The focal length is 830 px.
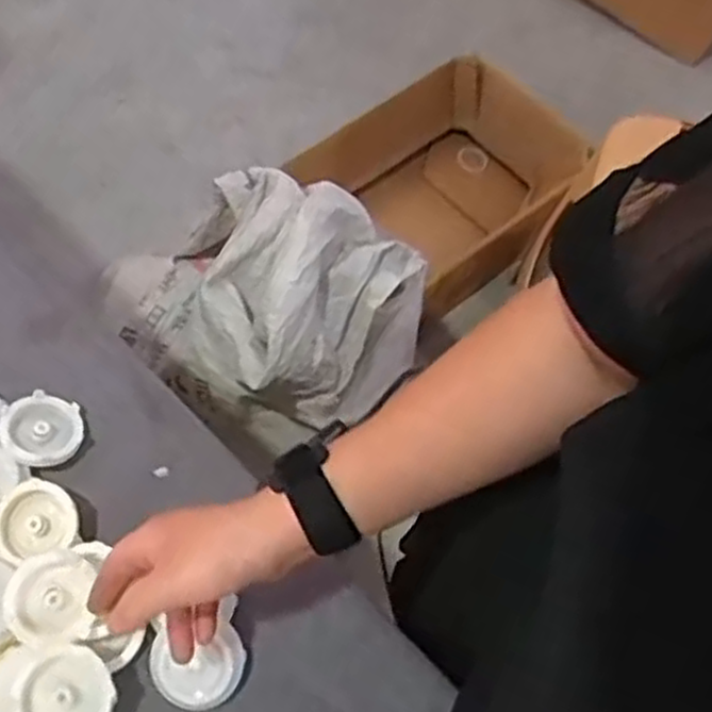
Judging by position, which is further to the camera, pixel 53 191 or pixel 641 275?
pixel 53 191

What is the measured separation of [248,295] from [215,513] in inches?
19.52

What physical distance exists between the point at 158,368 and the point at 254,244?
23.1 cm

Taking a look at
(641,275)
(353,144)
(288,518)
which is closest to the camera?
(641,275)

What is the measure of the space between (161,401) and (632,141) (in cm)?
73.7

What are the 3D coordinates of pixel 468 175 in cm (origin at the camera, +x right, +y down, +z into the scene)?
(22.7, -37.1, 169.9)

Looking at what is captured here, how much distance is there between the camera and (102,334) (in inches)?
25.65

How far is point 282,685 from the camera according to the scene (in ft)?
1.801

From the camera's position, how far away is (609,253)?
1.114 feet

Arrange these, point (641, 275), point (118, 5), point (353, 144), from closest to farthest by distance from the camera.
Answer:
point (641, 275)
point (353, 144)
point (118, 5)

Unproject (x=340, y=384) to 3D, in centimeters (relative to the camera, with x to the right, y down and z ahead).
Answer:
(-1.9, 3.1, 92.8)

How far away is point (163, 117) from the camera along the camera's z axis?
5.782 ft

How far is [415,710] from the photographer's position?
1.819ft

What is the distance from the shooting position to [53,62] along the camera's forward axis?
5.568 ft

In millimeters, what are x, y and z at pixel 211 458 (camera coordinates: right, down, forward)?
(-109, 75, 613)

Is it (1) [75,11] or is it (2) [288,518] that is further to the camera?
(1) [75,11]

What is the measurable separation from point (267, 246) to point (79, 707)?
52.6 cm

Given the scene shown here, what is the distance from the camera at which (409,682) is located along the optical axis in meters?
0.560

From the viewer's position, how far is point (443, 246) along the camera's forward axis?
174.9cm

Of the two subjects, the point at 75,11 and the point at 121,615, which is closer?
the point at 121,615

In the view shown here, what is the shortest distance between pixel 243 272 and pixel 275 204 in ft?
0.325

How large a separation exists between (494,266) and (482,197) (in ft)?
0.908

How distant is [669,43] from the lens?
2365 mm
